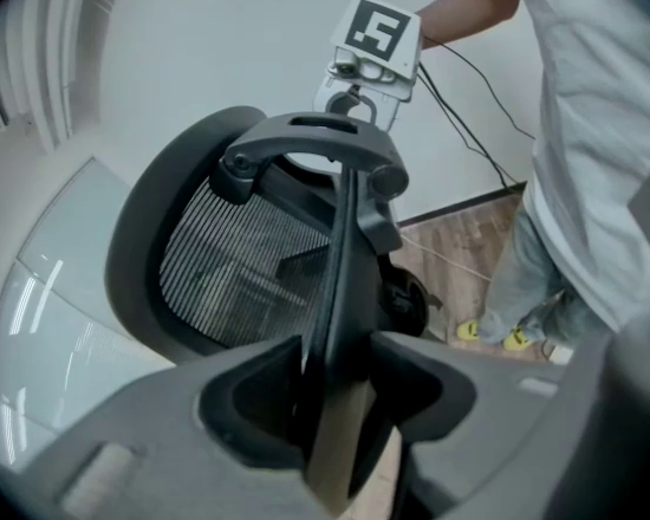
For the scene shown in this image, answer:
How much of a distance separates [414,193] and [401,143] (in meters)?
0.34

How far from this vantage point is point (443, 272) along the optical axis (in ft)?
3.06

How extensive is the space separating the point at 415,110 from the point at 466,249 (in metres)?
0.81

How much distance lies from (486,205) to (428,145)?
0.58 m

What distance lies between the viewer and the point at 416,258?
108.5cm

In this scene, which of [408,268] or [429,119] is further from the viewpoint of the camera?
[408,268]

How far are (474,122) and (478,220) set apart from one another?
58.6cm

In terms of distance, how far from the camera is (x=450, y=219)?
103.0cm

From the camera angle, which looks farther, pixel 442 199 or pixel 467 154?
pixel 442 199

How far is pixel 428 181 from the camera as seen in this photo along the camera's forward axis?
3.074 ft

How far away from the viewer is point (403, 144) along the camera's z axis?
2.609 ft

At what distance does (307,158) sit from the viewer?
3.221 ft

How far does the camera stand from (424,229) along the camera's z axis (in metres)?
1.13

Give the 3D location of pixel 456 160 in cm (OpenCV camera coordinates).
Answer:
(75.5, -56.4, 79.1)

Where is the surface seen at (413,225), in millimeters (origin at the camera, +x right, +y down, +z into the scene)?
(637, -248, 1195)

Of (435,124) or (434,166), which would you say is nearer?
(435,124)

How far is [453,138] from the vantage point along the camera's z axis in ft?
2.30
